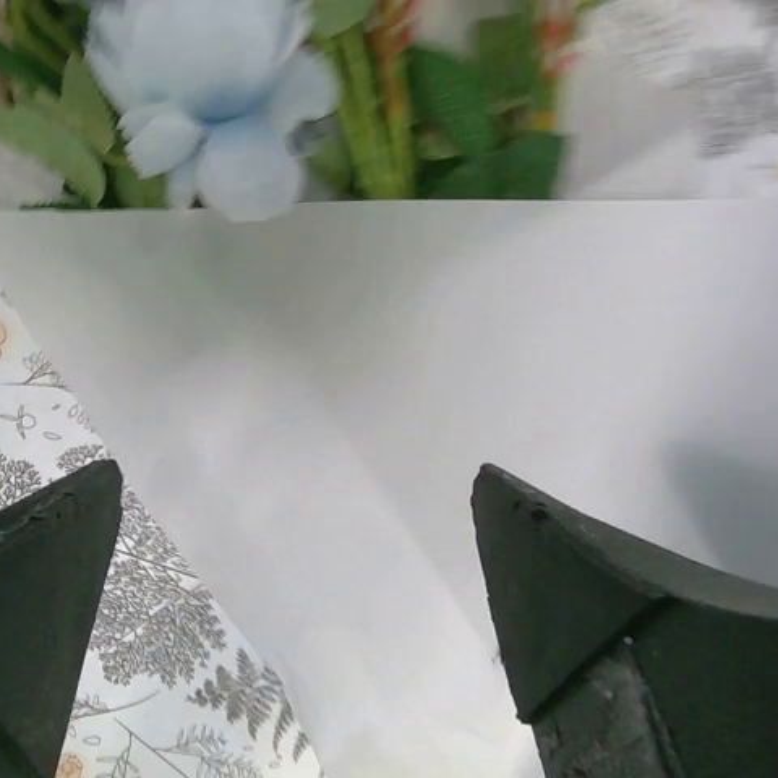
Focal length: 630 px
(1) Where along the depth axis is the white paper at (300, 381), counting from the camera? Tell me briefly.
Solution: From the lens, the white paper at (300, 381) is about 27.5 centimetres away.
